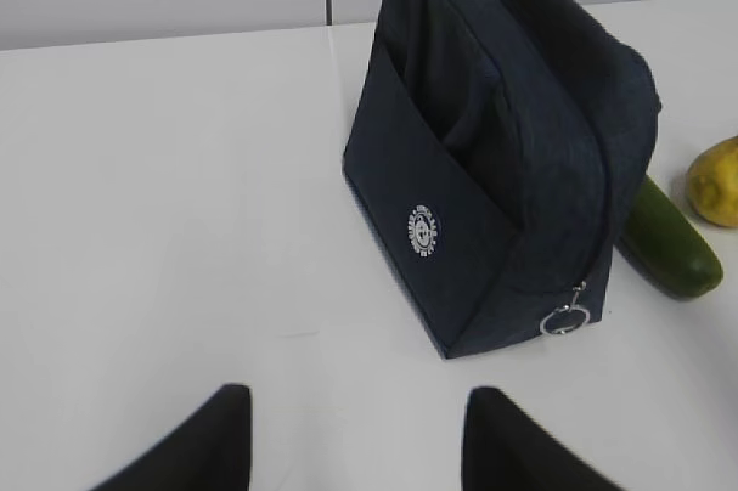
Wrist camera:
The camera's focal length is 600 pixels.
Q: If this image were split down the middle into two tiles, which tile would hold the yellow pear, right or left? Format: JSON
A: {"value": "right"}
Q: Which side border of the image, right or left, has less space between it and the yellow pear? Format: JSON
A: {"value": "right"}
